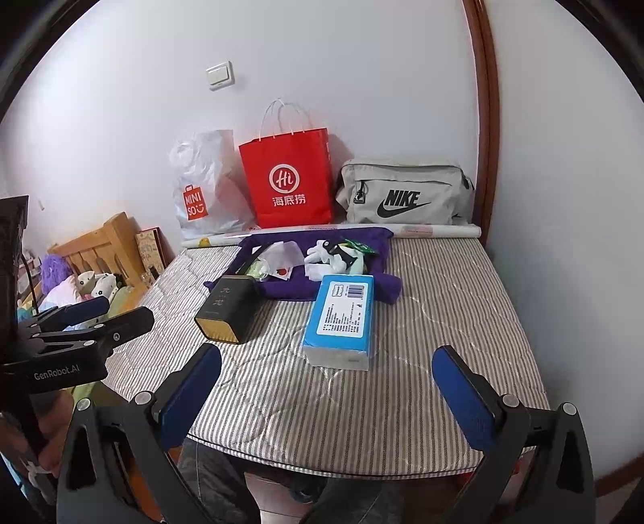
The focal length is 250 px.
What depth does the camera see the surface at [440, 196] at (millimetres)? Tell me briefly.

584 millimetres.

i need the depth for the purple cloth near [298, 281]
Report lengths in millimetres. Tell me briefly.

Roughly 474 millimetres.

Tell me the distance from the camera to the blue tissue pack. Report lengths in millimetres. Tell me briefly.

I'd say 359 millimetres.

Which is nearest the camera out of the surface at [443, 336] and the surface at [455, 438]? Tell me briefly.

The surface at [455, 438] is closer to the camera.

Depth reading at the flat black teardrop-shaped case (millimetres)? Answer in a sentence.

I'd need a view that shows the flat black teardrop-shaped case, and this one doesn't.

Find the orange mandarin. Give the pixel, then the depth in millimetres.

I don't see an orange mandarin.

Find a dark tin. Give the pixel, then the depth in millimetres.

[228, 308], 396 millimetres

